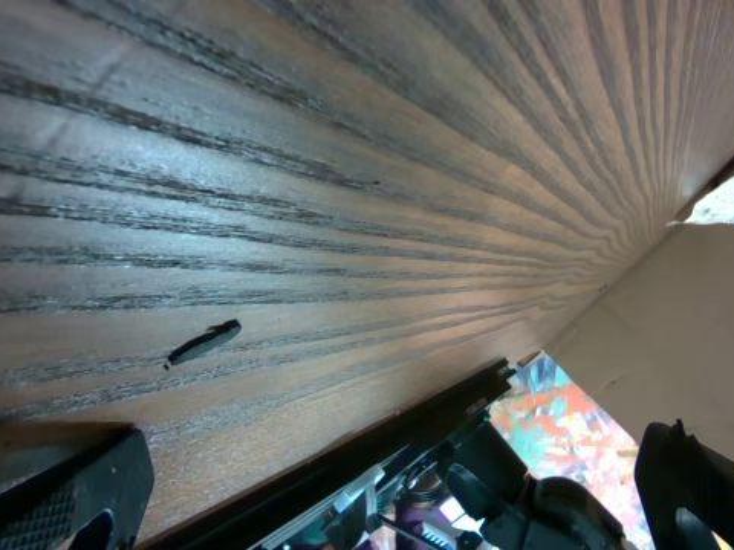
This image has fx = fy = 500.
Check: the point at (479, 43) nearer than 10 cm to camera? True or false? true
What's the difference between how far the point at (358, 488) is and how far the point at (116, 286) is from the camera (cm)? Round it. 21 cm
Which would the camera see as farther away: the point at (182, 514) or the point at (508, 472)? the point at (508, 472)
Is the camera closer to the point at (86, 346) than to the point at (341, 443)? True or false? true
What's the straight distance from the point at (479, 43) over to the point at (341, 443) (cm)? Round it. 24 cm
